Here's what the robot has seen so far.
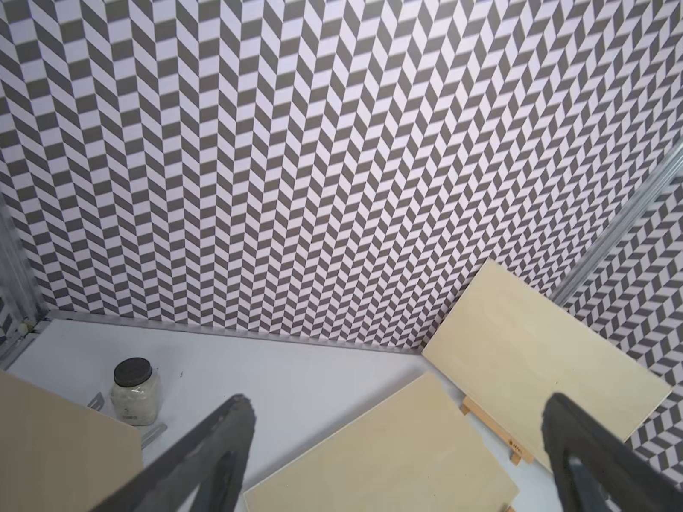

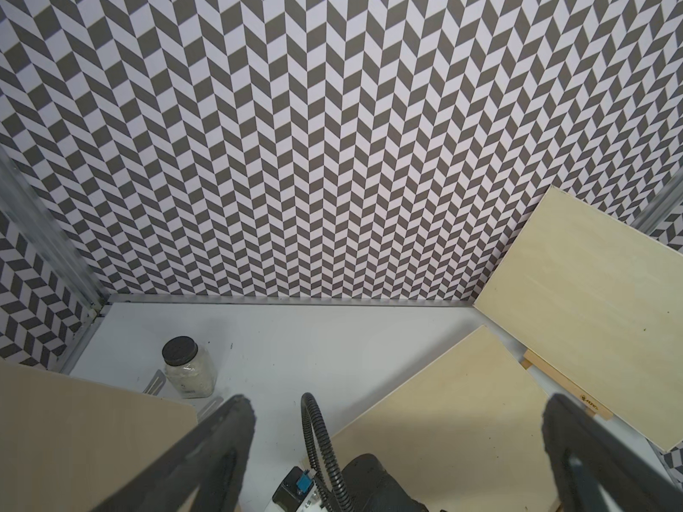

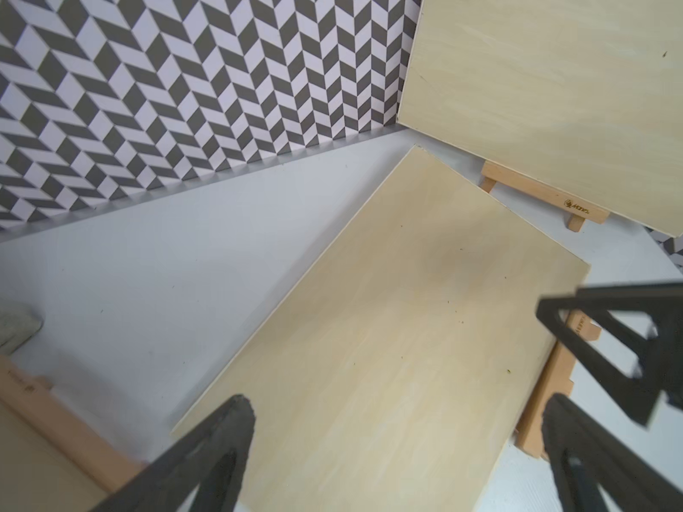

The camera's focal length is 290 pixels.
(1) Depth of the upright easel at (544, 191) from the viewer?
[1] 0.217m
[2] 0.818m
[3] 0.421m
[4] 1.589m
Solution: 3
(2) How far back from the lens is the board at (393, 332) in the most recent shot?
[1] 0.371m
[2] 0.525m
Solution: 1
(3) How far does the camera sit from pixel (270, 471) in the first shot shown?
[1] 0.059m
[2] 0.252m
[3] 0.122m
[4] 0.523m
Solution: 4
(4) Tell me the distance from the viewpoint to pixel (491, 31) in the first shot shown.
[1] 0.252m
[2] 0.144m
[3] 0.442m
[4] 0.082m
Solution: 3
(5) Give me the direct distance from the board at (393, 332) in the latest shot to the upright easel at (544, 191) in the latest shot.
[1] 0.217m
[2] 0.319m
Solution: 2
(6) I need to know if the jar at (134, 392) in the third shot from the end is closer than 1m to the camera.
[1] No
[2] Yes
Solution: 2
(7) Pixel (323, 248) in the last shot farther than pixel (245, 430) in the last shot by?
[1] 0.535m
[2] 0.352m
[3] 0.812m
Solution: 2
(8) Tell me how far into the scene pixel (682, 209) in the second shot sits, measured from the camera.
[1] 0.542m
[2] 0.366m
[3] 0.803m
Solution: 1
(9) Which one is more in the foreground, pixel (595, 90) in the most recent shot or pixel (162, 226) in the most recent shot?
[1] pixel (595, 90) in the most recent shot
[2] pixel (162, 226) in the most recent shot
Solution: 1
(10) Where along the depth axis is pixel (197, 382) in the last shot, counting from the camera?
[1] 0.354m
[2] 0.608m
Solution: 1
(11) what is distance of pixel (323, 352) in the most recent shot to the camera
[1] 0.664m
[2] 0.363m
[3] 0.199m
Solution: 2
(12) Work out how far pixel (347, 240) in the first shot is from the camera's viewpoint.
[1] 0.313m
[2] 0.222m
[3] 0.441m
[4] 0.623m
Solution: 4
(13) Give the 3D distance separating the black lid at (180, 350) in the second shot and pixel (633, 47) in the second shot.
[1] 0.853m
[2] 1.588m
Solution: 1
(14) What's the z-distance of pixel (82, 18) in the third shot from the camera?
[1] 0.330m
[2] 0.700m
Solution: 1
